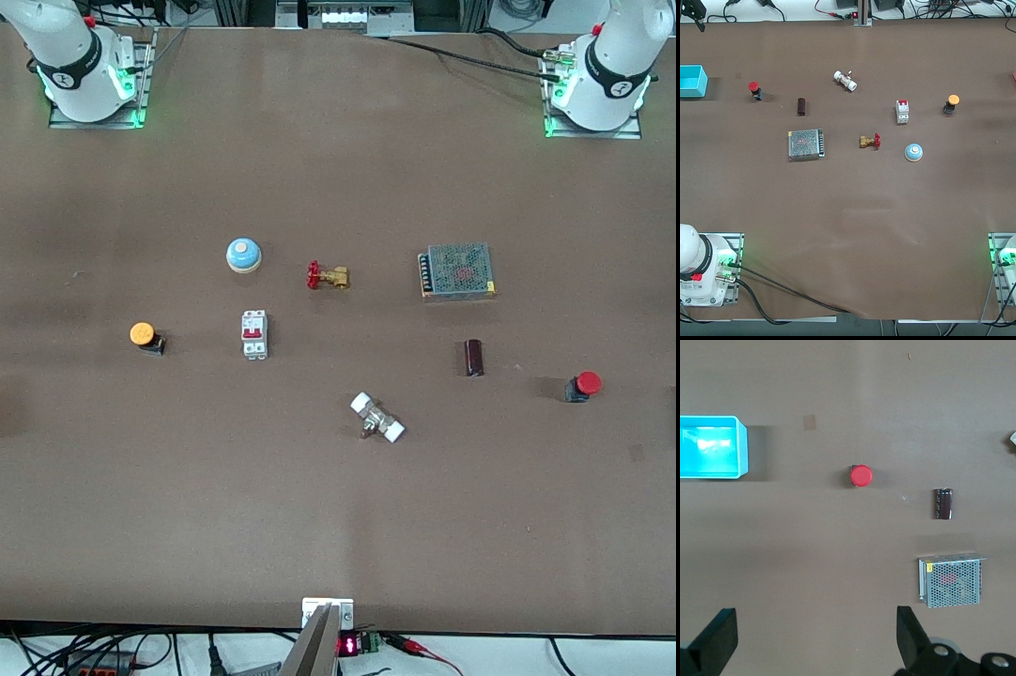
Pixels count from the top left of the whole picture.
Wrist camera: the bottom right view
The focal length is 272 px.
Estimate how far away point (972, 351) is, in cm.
51.8
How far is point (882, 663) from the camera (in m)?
0.62
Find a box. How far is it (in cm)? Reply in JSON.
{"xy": [701, 447], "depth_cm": 53.9}
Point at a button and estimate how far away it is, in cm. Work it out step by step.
Pixel: (861, 476)
Endpoints: (850, 476), (872, 476)
Apparent size = 872 - 850 = 22 px
Actual size: about 4.1 cm
Depth = focal length * actual size / apparent size = 272 * 4.1 / 22 = 50.7 cm
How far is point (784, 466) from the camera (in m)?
0.55
